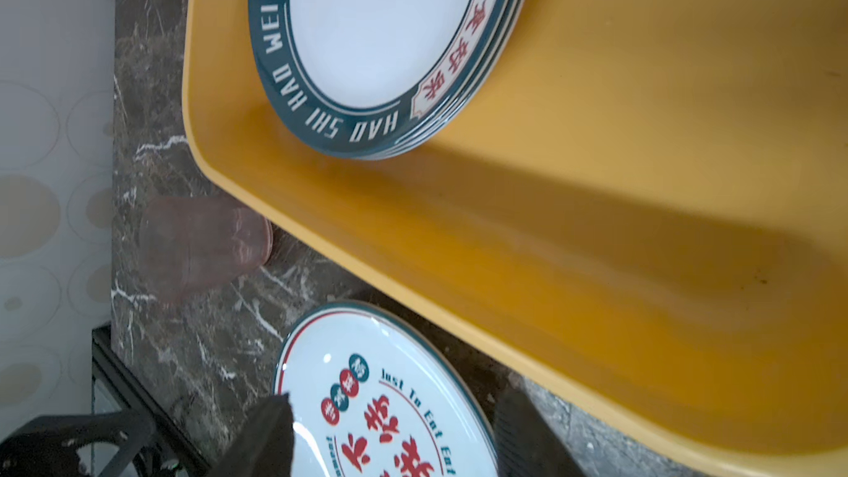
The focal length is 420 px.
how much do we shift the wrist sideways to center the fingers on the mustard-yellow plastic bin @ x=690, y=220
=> Right 0.121m.
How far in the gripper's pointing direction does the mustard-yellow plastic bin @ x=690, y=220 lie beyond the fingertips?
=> 0.081m.
